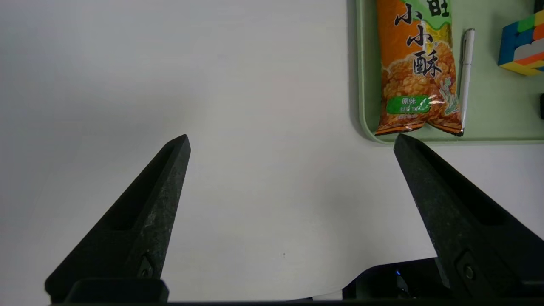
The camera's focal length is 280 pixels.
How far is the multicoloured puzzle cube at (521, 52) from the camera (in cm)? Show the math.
Real size ≈ 6.7 cm
Edges: (521, 20), (521, 73)
Size in the image = 73 - 20 = 53 px
Depth = focal length * real size / size in the image = 280 * 6.7 / 53 = 35.4 cm
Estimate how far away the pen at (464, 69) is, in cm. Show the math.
Real size ≈ 10.4 cm
Edges: (461, 109), (469, 29)
Size in the image = sqrt((469 - 461)^2 + (109 - 29)^2) = 80 px
Depth = focal length * real size / size in the image = 280 * 10.4 / 80 = 36.4 cm
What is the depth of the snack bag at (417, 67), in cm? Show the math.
Real size ≈ 7.7 cm
Edges: (382, 67), (455, 67)
Size in the image = 455 - 382 = 73 px
Depth = focal length * real size / size in the image = 280 * 7.7 / 73 = 29.5 cm
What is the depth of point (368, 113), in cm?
31.7
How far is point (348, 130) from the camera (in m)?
0.31
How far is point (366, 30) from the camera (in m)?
0.32
